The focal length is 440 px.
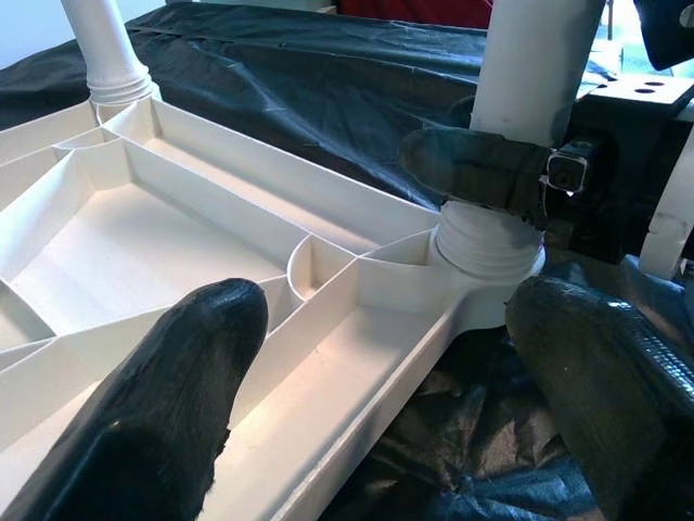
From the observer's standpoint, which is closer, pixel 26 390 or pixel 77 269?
pixel 26 390

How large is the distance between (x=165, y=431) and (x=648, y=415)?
67 millimetres

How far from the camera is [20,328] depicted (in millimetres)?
210

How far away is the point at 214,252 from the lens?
24.9 cm

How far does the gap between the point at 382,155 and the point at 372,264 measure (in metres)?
0.149

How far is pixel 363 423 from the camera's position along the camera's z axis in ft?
0.500

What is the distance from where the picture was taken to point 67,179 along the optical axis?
0.924 feet

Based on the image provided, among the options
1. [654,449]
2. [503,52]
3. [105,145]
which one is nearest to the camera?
[654,449]

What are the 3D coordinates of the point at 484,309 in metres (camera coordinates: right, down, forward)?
(0.059, 0.021, 0.197)

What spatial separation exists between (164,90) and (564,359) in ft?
1.519

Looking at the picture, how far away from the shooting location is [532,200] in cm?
14.4

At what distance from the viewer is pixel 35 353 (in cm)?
16.2

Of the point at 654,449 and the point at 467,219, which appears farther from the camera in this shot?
the point at 467,219

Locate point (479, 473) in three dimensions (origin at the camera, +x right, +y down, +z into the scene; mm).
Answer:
(47, 77, 161)

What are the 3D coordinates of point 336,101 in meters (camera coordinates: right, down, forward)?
(-0.013, -0.145, 0.393)

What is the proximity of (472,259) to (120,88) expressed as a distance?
317 mm

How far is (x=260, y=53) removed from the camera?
49.8cm

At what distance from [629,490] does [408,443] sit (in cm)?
11.3

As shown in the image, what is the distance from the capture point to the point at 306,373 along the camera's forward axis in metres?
0.190

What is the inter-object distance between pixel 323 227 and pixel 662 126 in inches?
7.05

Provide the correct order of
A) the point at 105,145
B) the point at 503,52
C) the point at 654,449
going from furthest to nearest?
the point at 105,145, the point at 503,52, the point at 654,449

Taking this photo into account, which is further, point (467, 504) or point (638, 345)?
point (467, 504)

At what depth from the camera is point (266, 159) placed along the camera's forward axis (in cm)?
29.7
